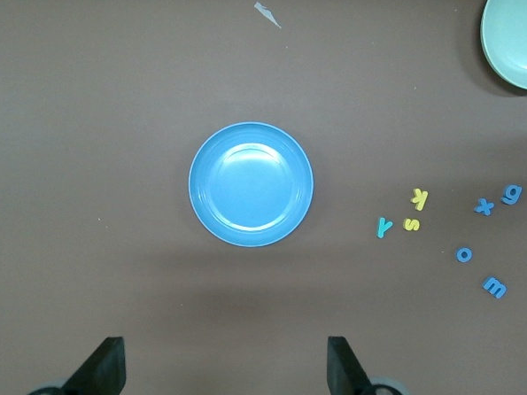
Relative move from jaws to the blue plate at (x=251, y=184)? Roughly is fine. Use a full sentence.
To land the fingertips on the blue plate, translate the gripper 1in right, 3in up and 16in forward.
